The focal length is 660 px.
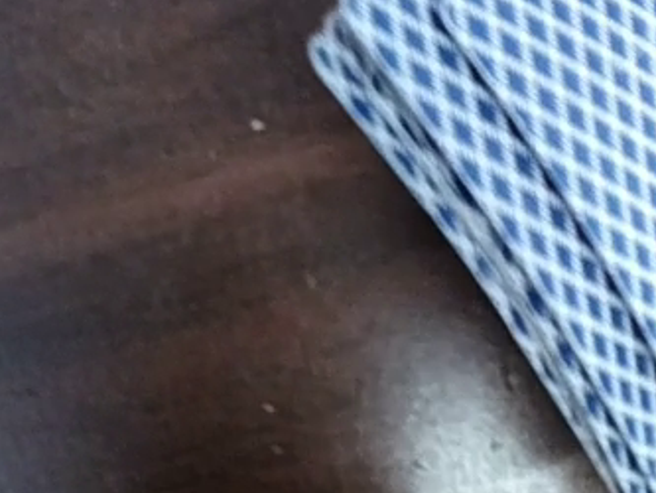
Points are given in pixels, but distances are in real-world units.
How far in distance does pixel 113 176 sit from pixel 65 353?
1.00 inches

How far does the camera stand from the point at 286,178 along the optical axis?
0.087m

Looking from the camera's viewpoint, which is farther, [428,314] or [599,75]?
[428,314]

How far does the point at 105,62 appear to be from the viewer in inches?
3.27

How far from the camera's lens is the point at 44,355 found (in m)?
0.085

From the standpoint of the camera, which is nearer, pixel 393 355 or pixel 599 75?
pixel 599 75

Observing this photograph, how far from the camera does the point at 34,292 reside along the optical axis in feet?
0.276

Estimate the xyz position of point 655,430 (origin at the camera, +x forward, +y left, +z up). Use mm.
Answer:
(63, -35, -19)

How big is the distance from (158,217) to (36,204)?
0.017m

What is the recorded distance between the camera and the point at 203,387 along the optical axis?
0.088 meters

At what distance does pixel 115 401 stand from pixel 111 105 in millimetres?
40

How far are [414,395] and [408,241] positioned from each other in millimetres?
22

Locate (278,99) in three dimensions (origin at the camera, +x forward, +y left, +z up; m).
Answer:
(0.086, 0.006, 0.019)

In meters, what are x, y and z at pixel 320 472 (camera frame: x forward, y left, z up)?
(0.091, 0.001, -0.032)

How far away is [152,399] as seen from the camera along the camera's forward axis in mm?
87

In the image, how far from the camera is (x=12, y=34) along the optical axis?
8.1 cm

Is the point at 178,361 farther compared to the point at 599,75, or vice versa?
the point at 178,361

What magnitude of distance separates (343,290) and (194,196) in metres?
0.024

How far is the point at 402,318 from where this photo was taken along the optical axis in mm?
90

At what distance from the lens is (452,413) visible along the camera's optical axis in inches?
3.62

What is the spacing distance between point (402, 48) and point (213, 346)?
0.049 m
